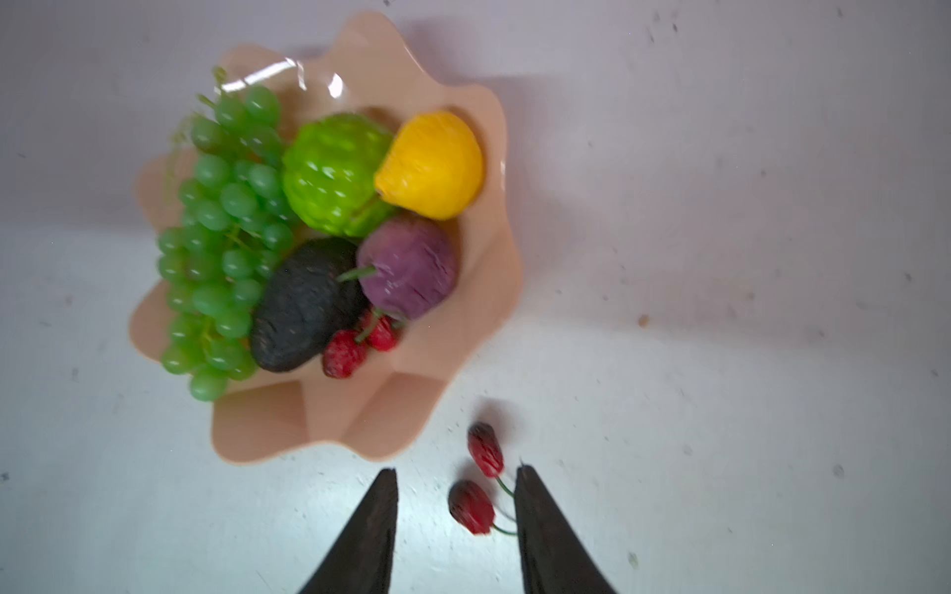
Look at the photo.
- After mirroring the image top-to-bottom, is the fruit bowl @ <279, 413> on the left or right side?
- Left
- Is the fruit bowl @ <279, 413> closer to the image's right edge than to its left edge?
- No
